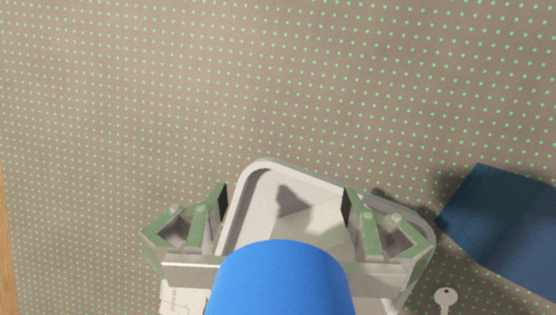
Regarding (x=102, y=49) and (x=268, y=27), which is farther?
(x=102, y=49)

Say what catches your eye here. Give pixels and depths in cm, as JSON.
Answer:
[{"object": "block", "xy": [506, 226], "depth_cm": 13.7}, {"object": "key", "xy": [444, 298], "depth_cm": 20.7}, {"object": "card", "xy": [181, 300], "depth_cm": 25.6}]

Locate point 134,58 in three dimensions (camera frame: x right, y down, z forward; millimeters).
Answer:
(-133, -91, 210)

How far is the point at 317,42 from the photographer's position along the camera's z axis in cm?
18.4

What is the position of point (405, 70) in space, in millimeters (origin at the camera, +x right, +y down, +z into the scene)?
(100, -68, 178)

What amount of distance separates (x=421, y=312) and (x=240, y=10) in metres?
0.319

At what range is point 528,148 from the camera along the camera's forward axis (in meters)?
0.176

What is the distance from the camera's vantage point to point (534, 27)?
0.161 meters

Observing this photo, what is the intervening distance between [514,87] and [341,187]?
0.148 metres

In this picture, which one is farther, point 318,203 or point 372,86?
point 318,203

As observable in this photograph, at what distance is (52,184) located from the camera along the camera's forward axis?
253 mm

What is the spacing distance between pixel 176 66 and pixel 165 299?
0.253 metres

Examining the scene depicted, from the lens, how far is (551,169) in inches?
6.96

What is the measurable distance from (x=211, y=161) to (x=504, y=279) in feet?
0.928

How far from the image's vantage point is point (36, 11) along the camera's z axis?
0.215m

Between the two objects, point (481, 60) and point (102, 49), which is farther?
point (102, 49)

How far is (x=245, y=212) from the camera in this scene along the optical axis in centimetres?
22.0

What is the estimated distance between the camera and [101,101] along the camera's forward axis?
22.3cm
